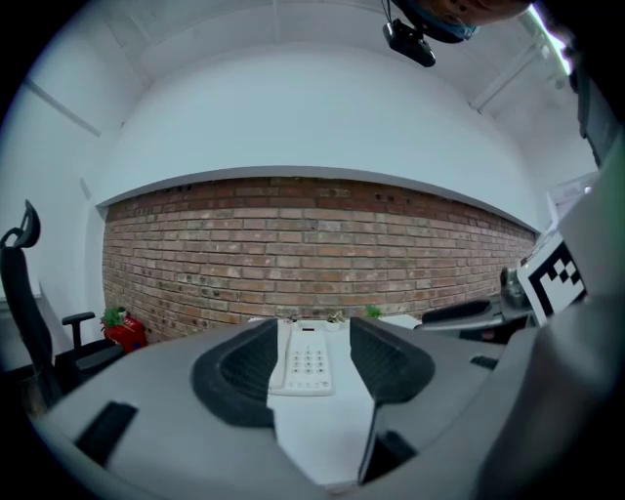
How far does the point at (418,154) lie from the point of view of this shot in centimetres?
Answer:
Roughly 59.1 centimetres from the viewpoint.
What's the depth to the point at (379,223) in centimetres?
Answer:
Close to 69.7 centimetres.
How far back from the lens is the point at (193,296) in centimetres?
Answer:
Depth: 62.3 centimetres.
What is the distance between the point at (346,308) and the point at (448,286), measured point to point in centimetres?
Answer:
~66.6 centimetres
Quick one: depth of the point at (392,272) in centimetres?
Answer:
67.9 centimetres from the camera.
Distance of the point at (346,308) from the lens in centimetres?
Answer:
Depth: 65.4 centimetres.
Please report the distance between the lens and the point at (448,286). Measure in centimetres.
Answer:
About 69.0 centimetres.
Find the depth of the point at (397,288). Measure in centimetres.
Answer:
The camera is 67.4 centimetres from the point at (397,288).
